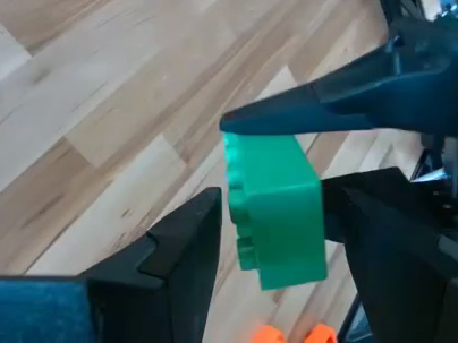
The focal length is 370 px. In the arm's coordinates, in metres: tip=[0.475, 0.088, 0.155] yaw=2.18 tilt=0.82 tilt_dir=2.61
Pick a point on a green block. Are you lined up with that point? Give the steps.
Green block: at (277, 207)
Going straight down, the gripper lands at: (288, 206)
Offset right in the image: about -0.013 m
Offset up in the image: about 0.003 m
Image right, in the arm's axes = (cos(yaw), sin(yaw)) = (cos(2.18), sin(2.18)) = (-0.572, 0.820)
Image up, in the arm's axes = (-sin(yaw), cos(yaw)) = (-0.820, -0.572)
Move = offset right * image right + offset up * image up = -0.013 * (-0.572, 0.820) + 0.003 * (-0.820, -0.572) = (0.005, -0.012) m
Goal = tip + move = (0.475, 0.088) + (0.005, -0.012) = (0.480, 0.076) m
Distance to move = sqrt(0.005^2 + (-0.012)^2) = 0.013 m
Lined up (within 0.02 m)? 0.013 < 0.02, so yes
